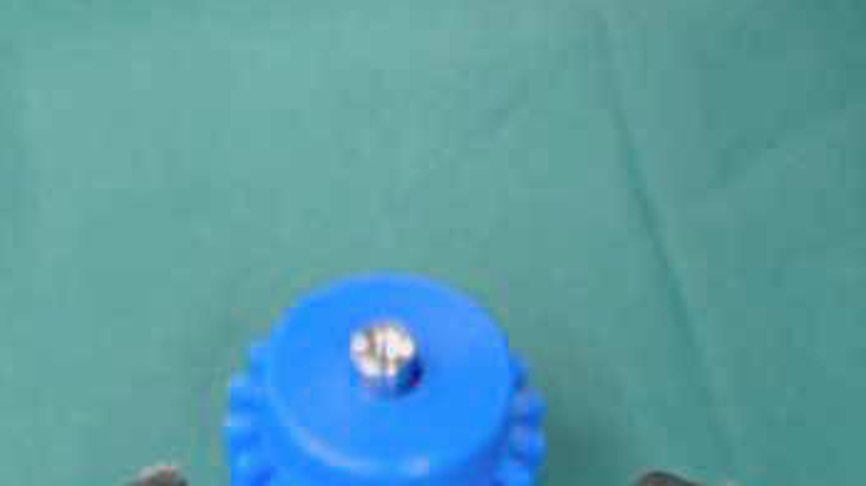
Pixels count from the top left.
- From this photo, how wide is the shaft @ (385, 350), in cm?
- about 1.3 cm
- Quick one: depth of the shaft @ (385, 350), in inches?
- about 12.0 in
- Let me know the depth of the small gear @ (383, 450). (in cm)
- about 30.1 cm
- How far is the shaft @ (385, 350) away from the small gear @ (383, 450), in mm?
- about 19 mm
